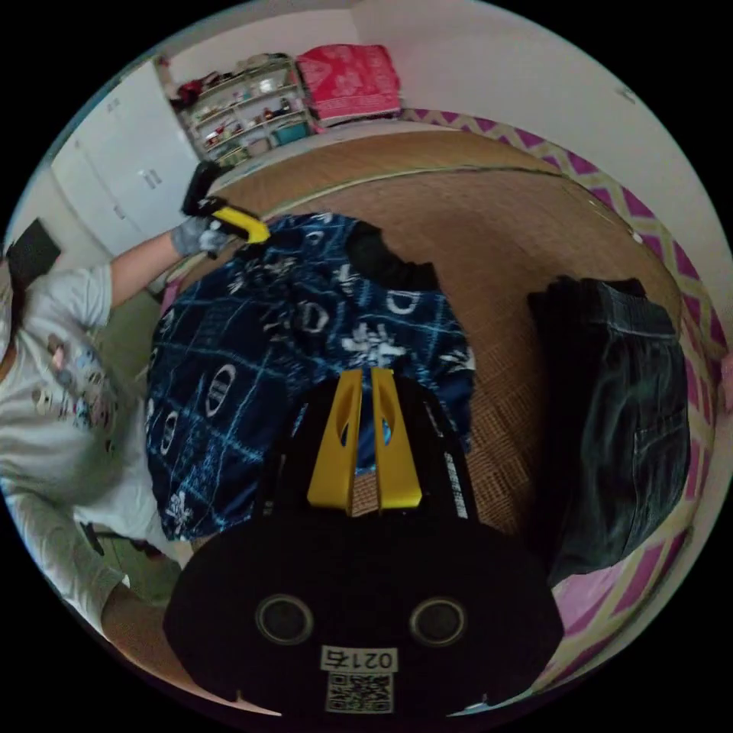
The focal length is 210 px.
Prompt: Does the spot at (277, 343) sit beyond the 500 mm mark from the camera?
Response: no

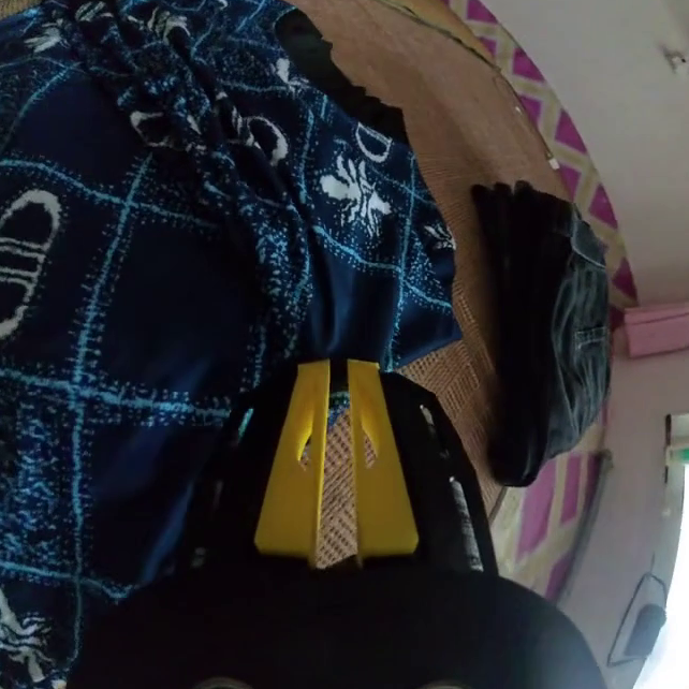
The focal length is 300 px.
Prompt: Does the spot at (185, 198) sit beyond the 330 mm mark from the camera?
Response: no

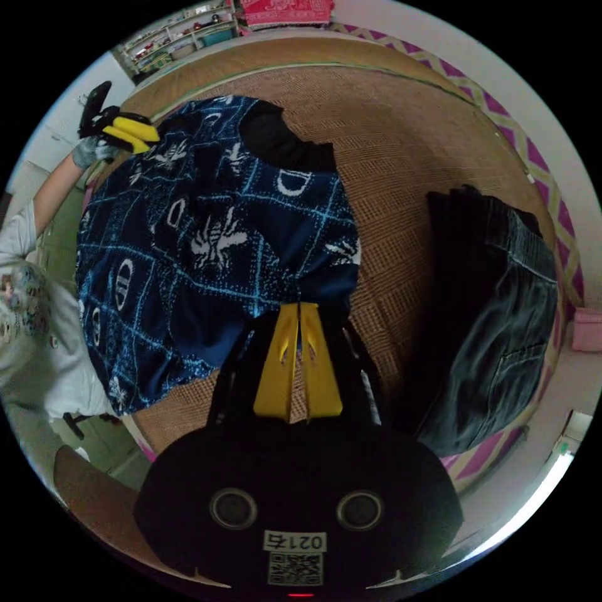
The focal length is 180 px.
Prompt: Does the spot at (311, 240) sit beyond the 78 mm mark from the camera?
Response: yes

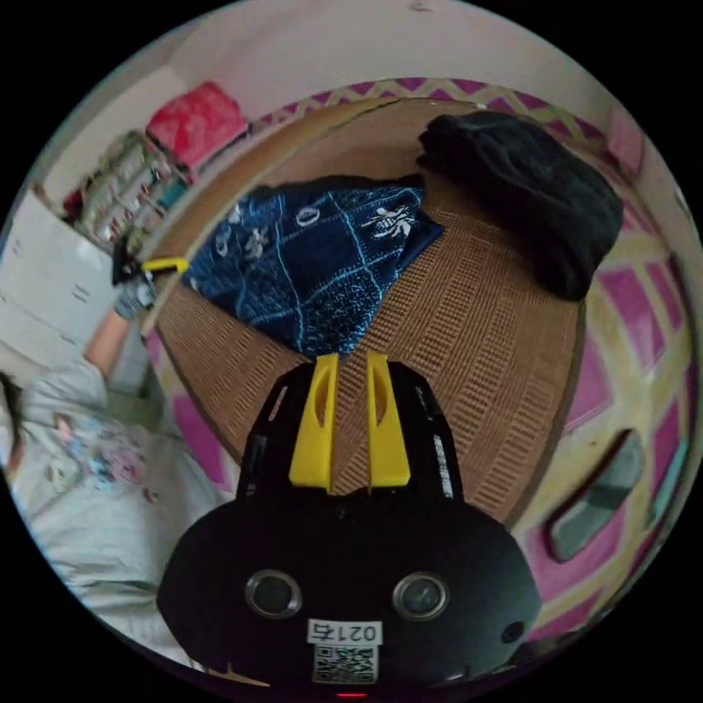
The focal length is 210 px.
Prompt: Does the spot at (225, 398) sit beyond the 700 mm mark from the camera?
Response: no

